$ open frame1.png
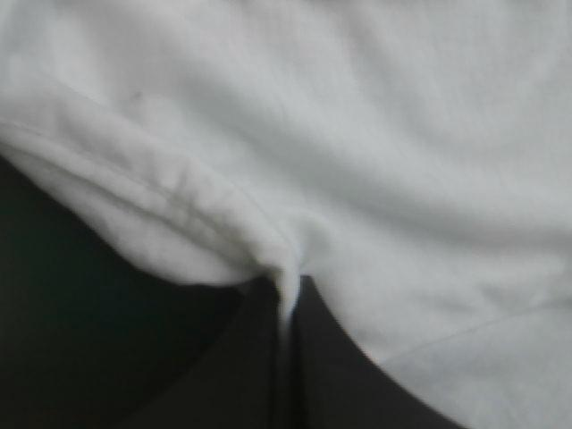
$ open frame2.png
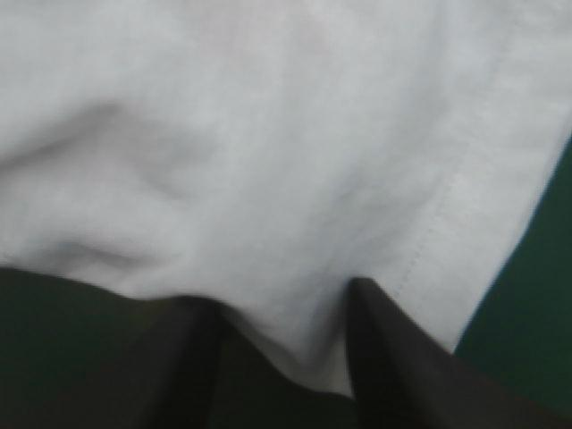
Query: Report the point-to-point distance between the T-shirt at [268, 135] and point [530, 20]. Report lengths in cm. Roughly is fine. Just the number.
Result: 7
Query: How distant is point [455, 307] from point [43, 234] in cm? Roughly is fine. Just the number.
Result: 10
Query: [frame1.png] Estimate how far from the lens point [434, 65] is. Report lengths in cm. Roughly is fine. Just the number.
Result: 13
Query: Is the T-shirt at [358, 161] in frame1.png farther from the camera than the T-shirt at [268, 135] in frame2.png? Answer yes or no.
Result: yes
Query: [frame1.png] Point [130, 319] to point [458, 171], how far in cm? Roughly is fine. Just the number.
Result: 10
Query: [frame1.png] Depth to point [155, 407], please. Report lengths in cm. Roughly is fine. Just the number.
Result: 6
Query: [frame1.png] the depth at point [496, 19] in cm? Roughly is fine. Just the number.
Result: 14
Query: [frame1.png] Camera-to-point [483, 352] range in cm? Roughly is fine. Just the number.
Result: 14
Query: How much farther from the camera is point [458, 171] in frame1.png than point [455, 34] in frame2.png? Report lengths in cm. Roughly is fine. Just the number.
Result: 3
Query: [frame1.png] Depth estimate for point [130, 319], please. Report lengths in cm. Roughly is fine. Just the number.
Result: 11
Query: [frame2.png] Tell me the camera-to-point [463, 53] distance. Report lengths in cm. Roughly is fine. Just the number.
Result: 11
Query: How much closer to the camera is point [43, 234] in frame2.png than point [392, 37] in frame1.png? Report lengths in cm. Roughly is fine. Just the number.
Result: 3
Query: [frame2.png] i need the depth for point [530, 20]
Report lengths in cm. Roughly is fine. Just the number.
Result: 10
